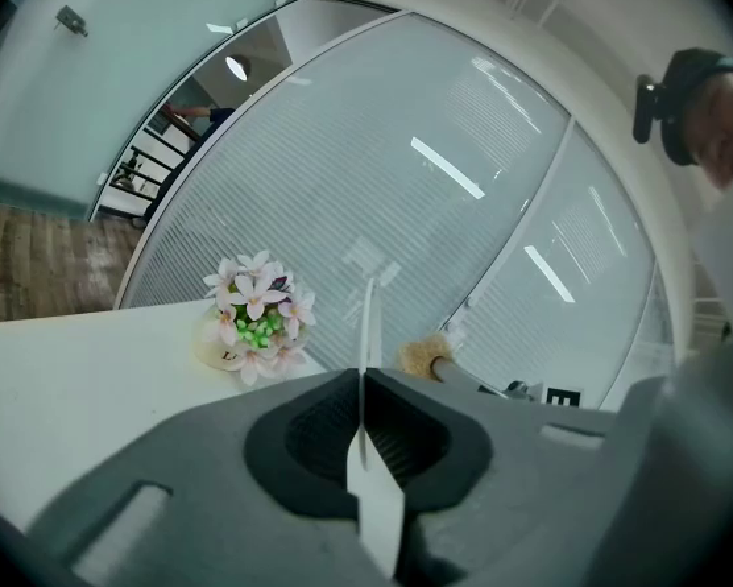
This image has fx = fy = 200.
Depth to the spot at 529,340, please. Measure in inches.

23.5

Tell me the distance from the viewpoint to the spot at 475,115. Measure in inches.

21.6

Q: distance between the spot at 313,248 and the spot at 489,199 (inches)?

24.2

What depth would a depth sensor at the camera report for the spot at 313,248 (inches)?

23.0

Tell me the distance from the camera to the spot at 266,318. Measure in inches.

10.1

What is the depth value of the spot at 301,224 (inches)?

22.9

